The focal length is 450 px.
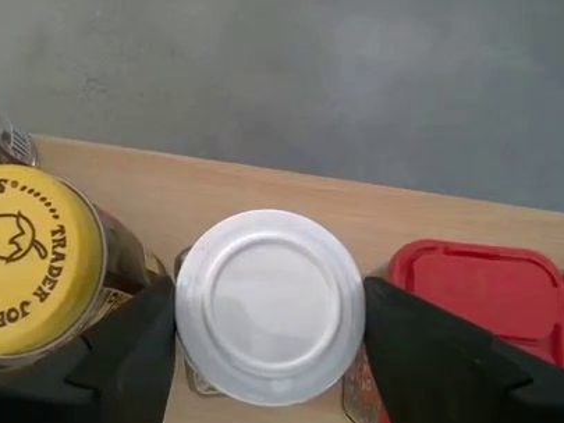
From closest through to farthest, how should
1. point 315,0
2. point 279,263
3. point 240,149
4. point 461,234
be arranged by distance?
point 279,263
point 461,234
point 240,149
point 315,0

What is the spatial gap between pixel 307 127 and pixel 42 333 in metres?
1.128

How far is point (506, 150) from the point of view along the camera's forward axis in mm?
1186

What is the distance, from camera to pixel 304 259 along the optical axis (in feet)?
0.341

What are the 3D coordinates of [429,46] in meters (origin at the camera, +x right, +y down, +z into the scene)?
(0.387, -0.437, 1.265)

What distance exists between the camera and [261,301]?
0.331ft

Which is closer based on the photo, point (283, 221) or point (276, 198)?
point (283, 221)

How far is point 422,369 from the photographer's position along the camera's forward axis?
8.0 cm

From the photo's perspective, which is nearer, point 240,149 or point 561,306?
point 561,306

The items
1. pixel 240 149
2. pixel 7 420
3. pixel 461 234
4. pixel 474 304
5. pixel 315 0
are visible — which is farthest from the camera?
pixel 315 0

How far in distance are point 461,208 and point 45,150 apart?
0.208 metres

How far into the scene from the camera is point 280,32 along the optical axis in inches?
50.12

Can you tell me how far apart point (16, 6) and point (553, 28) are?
151.3 cm

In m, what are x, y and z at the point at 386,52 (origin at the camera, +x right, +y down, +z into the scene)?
(0.273, -0.424, 1.258)

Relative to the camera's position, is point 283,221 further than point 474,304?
No

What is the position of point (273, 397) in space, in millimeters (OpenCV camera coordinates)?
(-2, 40, 97)

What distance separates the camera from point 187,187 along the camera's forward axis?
0.724ft

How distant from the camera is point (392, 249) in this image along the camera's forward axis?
213 millimetres

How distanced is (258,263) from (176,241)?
0.393ft

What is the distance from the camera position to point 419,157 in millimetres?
1175

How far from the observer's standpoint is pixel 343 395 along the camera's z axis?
0.635 ft

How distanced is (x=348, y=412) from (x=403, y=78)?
1.169 metres

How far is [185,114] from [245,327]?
1168 millimetres
